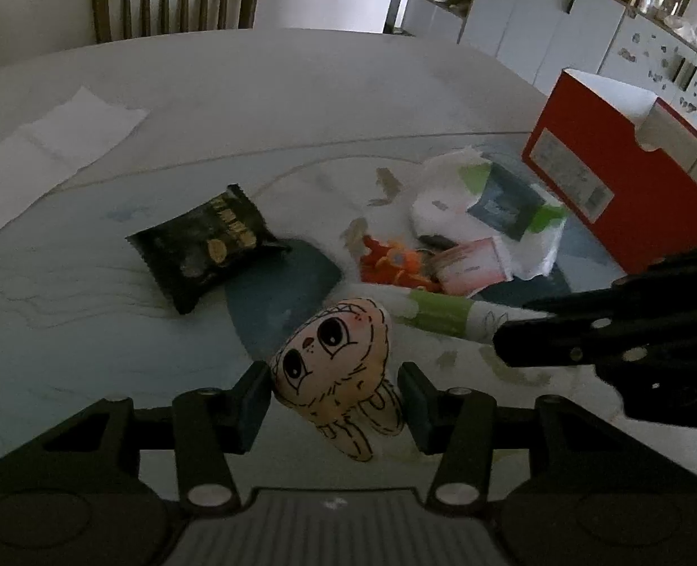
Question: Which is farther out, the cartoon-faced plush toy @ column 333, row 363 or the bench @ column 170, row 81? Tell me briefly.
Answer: The bench, it's more distant.

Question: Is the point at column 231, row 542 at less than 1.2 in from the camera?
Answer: No.

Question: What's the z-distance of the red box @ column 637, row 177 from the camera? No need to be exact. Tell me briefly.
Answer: Estimated at 11 in.

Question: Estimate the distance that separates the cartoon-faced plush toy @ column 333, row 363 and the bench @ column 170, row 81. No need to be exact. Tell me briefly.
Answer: Close to 14 in.

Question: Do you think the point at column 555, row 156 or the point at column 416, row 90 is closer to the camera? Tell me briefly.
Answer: The point at column 555, row 156, by the look of it.

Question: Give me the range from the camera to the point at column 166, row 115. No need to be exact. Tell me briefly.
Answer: 13 in from the camera.

